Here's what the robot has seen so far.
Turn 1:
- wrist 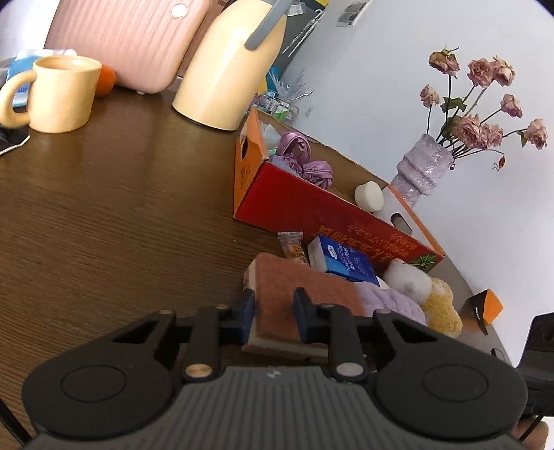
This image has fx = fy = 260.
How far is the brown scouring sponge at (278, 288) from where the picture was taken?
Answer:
~0.160 m
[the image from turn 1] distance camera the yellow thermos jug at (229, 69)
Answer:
~0.352 m
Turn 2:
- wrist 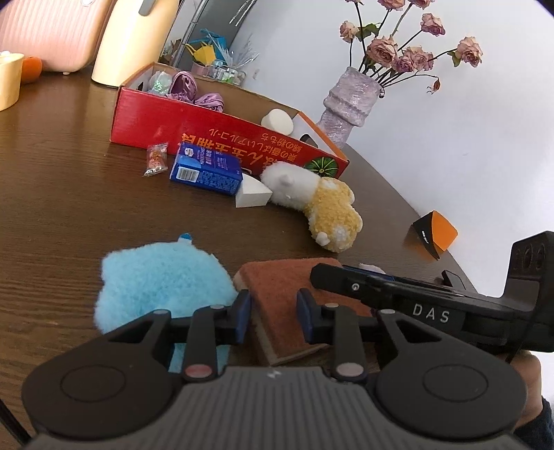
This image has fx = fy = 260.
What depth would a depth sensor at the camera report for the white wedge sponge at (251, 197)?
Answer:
~0.275 m
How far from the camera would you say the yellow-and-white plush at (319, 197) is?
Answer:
~0.288 m
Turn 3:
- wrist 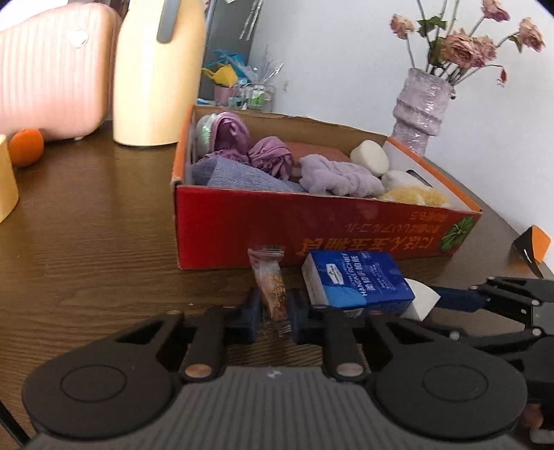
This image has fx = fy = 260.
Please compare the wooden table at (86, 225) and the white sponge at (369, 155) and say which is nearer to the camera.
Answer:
the wooden table
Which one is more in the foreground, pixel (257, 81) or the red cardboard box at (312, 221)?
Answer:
the red cardboard box at (312, 221)
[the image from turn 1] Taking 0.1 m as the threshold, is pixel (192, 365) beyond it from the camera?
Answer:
no
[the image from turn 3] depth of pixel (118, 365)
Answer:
~0.054 m
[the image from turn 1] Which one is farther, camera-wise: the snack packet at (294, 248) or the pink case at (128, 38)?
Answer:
the pink case
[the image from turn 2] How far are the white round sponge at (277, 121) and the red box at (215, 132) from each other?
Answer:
~0.226 m
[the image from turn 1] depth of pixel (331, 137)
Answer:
~1.507 m
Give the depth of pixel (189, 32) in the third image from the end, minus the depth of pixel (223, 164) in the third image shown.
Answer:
0.118 m
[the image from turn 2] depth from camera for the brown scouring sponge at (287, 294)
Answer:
~0.159 m
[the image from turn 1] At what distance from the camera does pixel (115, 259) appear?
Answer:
~0.152 m
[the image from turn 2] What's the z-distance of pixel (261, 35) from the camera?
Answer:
~1.752 m
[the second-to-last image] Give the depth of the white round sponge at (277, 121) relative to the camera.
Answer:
~0.468 m
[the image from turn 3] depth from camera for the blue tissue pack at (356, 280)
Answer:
~0.169 m
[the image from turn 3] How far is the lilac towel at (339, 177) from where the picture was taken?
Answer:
~0.260 m
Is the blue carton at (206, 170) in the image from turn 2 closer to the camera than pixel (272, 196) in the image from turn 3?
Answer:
no
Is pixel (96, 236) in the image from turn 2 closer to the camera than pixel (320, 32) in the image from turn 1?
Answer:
yes
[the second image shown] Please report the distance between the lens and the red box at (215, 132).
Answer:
~0.278 m
